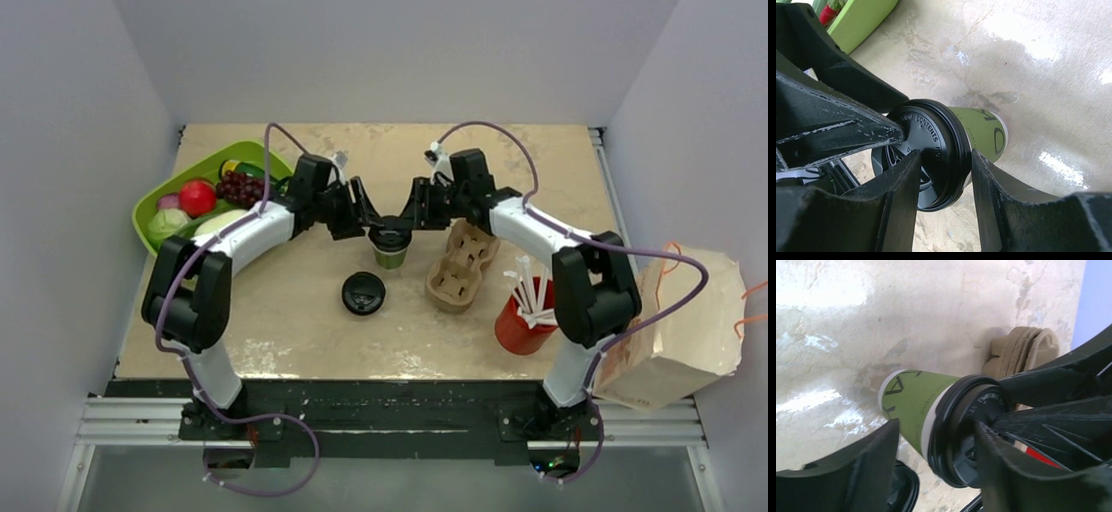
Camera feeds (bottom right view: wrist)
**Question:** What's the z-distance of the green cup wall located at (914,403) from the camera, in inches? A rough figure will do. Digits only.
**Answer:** 6

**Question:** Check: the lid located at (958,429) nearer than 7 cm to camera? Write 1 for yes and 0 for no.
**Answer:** 0

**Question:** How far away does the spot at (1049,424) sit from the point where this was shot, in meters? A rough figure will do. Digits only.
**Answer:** 0.15

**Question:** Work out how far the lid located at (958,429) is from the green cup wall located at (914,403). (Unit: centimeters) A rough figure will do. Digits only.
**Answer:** 5

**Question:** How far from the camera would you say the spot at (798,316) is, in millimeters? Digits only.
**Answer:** 165

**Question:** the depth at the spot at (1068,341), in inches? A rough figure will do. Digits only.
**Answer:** 22

